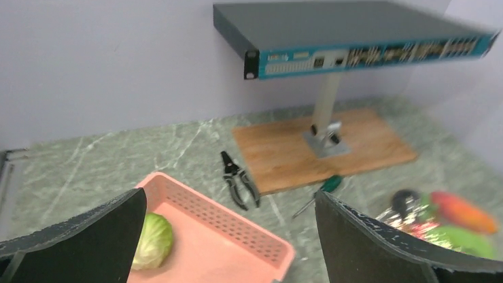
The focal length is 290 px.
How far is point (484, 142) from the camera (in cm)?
77.1
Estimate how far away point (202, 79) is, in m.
0.73
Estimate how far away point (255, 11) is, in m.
0.57
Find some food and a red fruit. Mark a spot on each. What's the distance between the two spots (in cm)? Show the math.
Food: pixel (157, 239), depth ≈ 46.7 cm
Red fruit: pixel (457, 210), depth ≈ 53.7 cm
Gap across the image ≈ 53.5 cm
Depth gap = 53.7 − 46.7 = 7.0 cm
Straight-line distance = √(gap across the image² + depth gap²) = √(53.5² + 7.0²) = 54.0 cm
